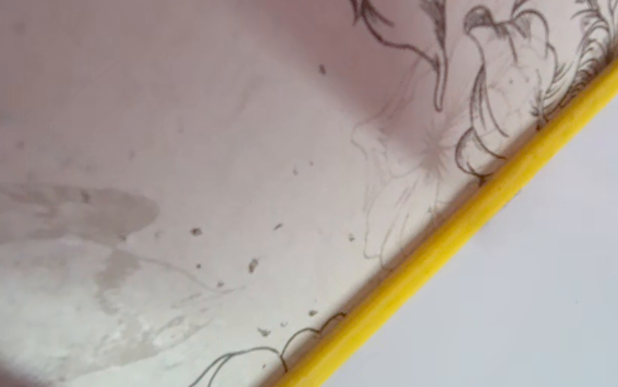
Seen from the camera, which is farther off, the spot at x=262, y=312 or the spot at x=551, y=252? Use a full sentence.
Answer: Of the spot at x=262, y=312 and the spot at x=551, y=252, the more distant from the viewpoint is the spot at x=551, y=252.
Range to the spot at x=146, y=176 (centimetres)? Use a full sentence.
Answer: The spot at x=146, y=176 sits 8.0 centimeters from the camera.
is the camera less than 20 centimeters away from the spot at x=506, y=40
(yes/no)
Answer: Yes.
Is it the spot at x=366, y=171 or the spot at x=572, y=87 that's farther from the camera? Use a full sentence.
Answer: Checking the spot at x=366, y=171 against the spot at x=572, y=87, the farther from the camera turns out to be the spot at x=572, y=87.
